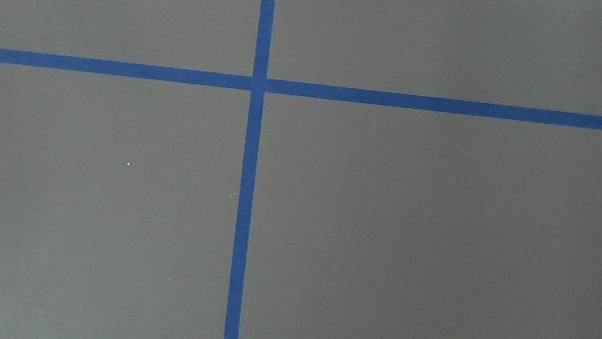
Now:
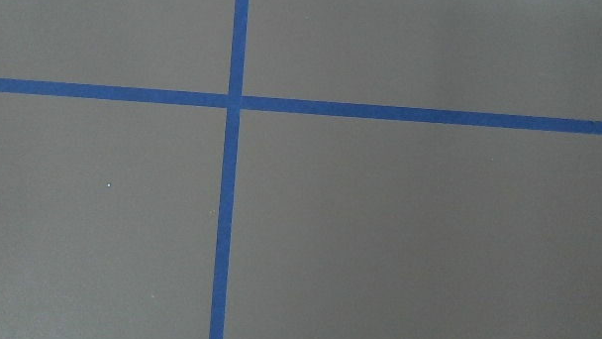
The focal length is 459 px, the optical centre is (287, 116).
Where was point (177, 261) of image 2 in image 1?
[195, 244]
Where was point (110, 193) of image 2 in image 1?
[129, 173]
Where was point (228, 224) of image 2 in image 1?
[248, 209]
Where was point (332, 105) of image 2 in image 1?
[358, 92]
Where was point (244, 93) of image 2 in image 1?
[269, 76]
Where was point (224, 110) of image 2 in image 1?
[248, 93]
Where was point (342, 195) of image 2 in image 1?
[365, 184]
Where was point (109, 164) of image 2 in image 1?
[129, 143]
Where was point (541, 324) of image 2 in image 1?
[561, 323]
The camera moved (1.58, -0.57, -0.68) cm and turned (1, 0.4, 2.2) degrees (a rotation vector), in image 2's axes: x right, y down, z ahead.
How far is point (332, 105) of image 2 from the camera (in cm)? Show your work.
Same point in image 1: (358, 92)
Lens distortion: small
With the camera's turn undone = (358, 92) rotated by (-1, -0.4, -2.2) degrees = (354, 97)
Parallax in x = 354 - 332 = 22 px
Pixels from centre = 354 - 287 = 67 px
Depth = (focal length * move right - pixels from centre * move ahead) / parallax = (459 * 1.58 - 67 * (-0.68)) / 22 = (725.22 - (-45.56)) / 22 = 770.78 / 22 = 35.0 cm
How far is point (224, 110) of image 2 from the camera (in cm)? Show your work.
Same point in image 1: (248, 93)
Lens distortion: small
With the camera's turn undone = (248, 93) rotated by (-1, -0.4, -2.2) degrees = (244, 103)
Parallax in x = 244 - 224 = 20 px
Pixels from centre = 244 - 287 = -43 px
Depth = (focal length * move right - pixels from centre * move ahead) / parallax = (459 * 1.58 - (-43) * (-0.68)) / 20 = (725.22 - 29.24) / 20 = 695.98 / 20 = 34.8 cm
